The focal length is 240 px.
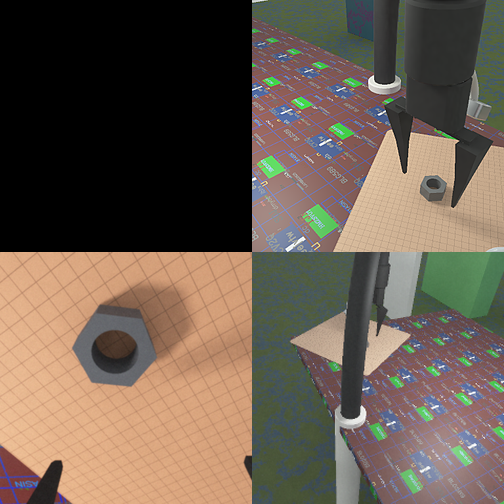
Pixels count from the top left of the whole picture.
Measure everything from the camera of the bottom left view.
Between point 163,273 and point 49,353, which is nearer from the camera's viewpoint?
point 163,273

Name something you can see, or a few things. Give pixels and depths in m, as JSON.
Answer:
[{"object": "nut", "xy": [106, 364], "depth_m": 0.139}]

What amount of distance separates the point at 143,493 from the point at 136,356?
0.138 meters

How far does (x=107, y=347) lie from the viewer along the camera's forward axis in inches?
5.76

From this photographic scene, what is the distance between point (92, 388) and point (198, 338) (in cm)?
7.4

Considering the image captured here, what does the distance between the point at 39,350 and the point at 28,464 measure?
100 mm

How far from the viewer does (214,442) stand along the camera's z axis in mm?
183

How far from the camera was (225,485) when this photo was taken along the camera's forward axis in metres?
0.208

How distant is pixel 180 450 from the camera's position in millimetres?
187

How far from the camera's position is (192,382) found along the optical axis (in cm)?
15.8

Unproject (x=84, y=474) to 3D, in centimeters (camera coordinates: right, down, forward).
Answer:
(-3.4, 7.9, 20.0)

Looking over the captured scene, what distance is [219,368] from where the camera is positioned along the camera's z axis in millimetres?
154

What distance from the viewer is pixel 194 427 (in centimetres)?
17.7

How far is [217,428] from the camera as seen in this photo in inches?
6.97

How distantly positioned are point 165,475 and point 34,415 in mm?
114

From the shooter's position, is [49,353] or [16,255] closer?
[16,255]

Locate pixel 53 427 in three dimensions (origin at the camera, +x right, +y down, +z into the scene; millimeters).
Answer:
(-52, 36, 176)
